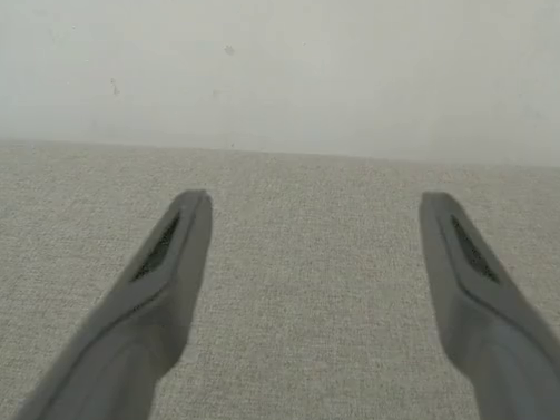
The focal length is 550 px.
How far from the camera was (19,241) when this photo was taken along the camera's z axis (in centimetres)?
34.8

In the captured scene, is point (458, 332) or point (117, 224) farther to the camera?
point (117, 224)

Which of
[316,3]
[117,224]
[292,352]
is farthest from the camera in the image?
[316,3]

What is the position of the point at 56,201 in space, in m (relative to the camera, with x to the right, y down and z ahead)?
(-0.153, -0.007, 0.388)

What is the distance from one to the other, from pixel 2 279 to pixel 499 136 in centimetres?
45.9

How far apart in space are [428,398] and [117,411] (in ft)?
0.707

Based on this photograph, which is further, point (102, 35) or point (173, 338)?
point (102, 35)

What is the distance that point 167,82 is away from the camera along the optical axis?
0.563m

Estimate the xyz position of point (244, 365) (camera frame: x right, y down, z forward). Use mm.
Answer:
(-17, 74, 275)

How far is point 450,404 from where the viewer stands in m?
0.260

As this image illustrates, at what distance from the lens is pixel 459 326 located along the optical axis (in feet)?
0.274

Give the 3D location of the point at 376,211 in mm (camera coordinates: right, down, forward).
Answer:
(66, 1, 379)

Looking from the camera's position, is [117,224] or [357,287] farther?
[117,224]

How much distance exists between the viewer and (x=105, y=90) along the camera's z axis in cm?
57.7

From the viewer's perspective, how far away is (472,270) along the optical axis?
0.283 ft

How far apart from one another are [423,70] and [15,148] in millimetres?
371

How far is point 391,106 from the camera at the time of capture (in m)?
0.547

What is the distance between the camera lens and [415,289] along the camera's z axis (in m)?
0.317

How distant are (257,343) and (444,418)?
0.094 m

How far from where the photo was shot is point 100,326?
83 mm

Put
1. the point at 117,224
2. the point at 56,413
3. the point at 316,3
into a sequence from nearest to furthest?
the point at 56,413
the point at 117,224
the point at 316,3

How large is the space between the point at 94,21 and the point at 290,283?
0.362 m

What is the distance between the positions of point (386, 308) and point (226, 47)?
329 mm
